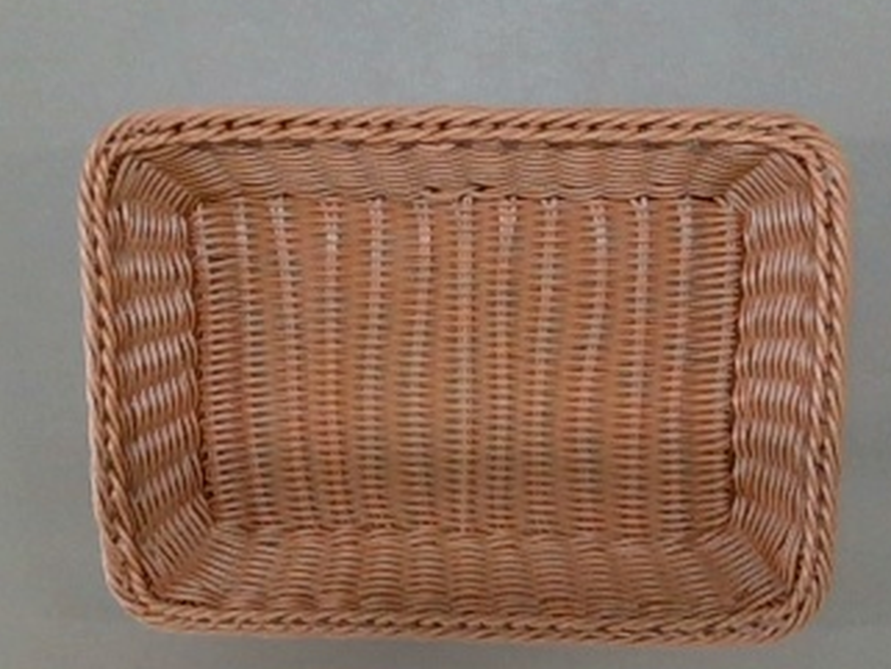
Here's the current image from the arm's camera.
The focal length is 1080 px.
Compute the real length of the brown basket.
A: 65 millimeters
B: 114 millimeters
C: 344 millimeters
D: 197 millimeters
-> C
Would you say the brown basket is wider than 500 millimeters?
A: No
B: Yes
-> A
